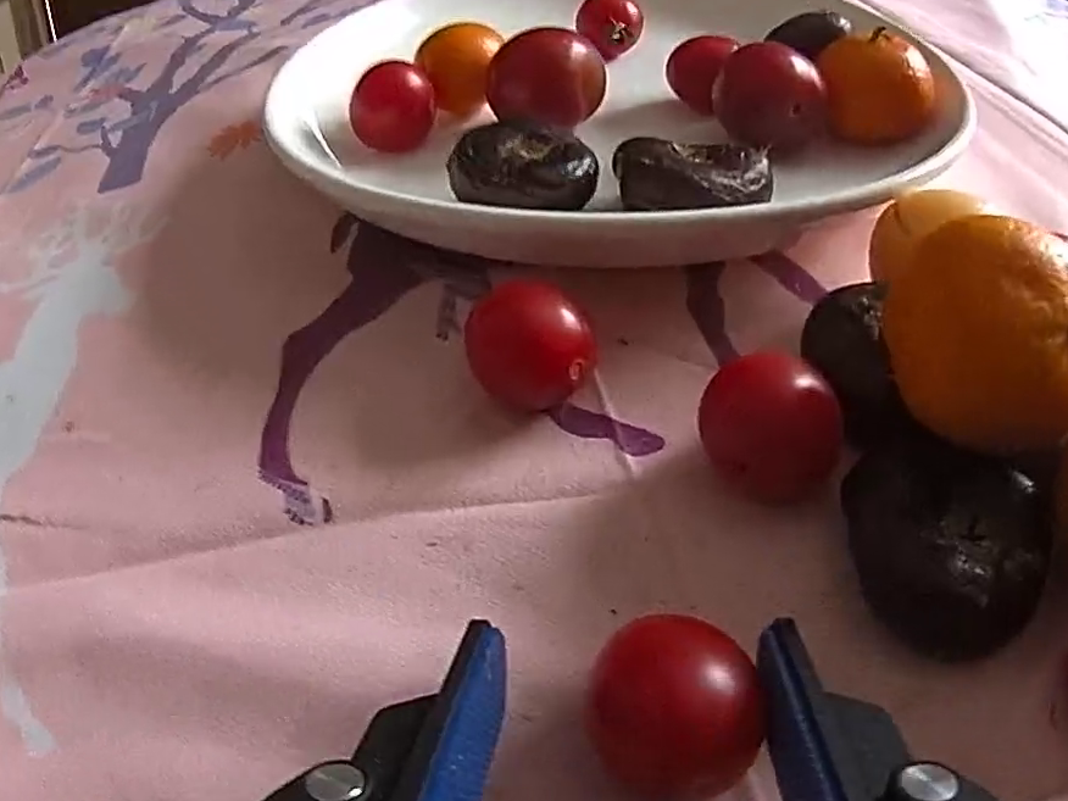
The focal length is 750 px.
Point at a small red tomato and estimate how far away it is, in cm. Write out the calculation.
Position in the image: (676, 713)
Opposite edges: (588, 707), (762, 707)
Apparent size = 762 - 588 = 174 px
True size ≈ 2.6 cm
Depth = focal length * true size / apparent size = 750 * 2.6 / 174 = 11.2 cm
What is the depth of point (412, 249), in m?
0.216
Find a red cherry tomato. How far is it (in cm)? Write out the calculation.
Position in the image: (527, 339)
Opposite edges: (487, 294), (569, 396)
Apparent size = sqrt((569 - 487)^2 + (396 - 294)^2) = 131 px
True size ≈ 2.9 cm
Depth = focal length * true size / apparent size = 750 * 2.9 / 131 = 16.6 cm
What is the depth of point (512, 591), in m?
0.145
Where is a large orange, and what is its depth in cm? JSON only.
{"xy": [994, 317], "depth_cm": 11.5}
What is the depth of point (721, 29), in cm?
31.7
